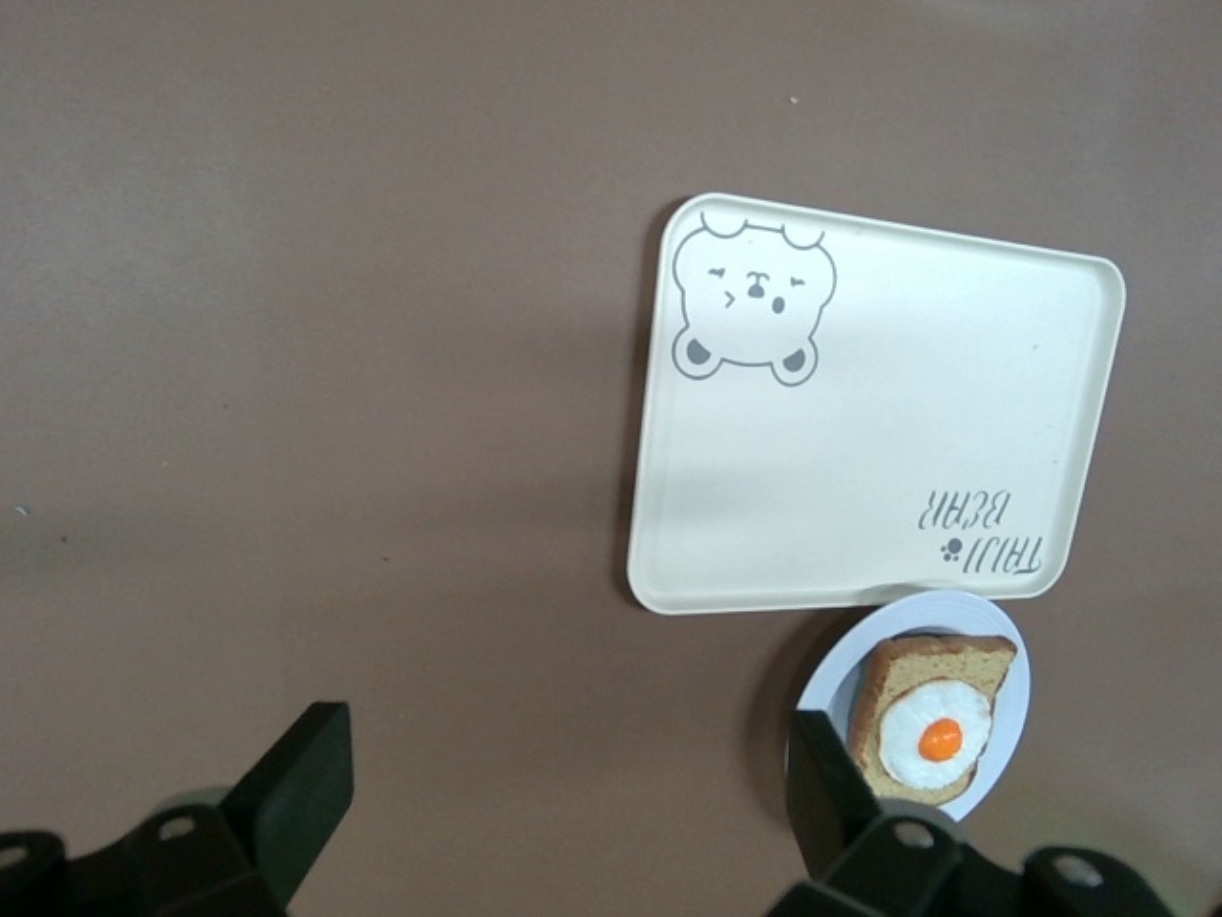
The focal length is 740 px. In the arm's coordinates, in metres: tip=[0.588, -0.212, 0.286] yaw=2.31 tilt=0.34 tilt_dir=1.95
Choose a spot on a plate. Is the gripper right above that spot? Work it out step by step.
Plate: at (930, 612)
Where the gripper would land: (444, 481)
Error right in the image ≈ 0.334 m
Error up in the image ≈ -0.122 m
Image right, in the arm's axes = (cos(yaw), sin(yaw)) = (cos(2.31), sin(2.31)) = (-0.674, 0.739)
Image up, in the arm's axes = (-sin(yaw), cos(yaw)) = (-0.739, -0.674)
Move = error right × image right + error up × image up = 0.334 × (-0.674, 0.739) + (-0.122) × (-0.739, -0.674) = (-0.135, 0.329) m
Target = tip + move = (0.588, -0.212) + (-0.135, 0.329) = (0.453, 0.117) m
Distance to move = √((-0.135)² + 0.329²) = 0.356 m
Lined up (within 0.02 m)? 0.356 ≥ 0.02, so no
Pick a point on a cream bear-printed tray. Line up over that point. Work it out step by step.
Cream bear-printed tray: at (875, 392)
Where the gripper would land: (444, 481)
Error right in the image ≈ 0.295 m
Error up in the image ≈ 0.037 m
Image right, in the arm's axes = (cos(yaw), sin(yaw)) = (cos(2.31), sin(2.31)) = (-0.674, 0.739)
Image up, in the arm's axes = (-sin(yaw), cos(yaw)) = (-0.739, -0.674)
Move = error right × image right + error up × image up = 0.295 × (-0.674, 0.739) + 0.037 × (-0.739, -0.674) = (-0.226, 0.193) m
Target = tip + move = (0.588, -0.212) + (-0.226, 0.193) = (0.362, -0.019) m
Distance to move = √((-0.226)² + 0.193²) = 0.297 m
Lined up before moving (within 0.02 m)? 0.297 ≥ 0.02, so no
